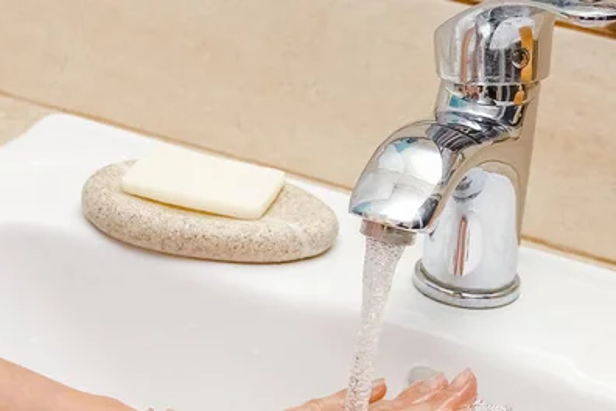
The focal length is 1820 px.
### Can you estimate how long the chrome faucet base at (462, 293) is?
5.3 cm

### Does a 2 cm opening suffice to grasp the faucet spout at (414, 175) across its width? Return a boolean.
false

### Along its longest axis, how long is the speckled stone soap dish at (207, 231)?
13.1 cm

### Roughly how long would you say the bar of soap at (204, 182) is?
8.0 cm

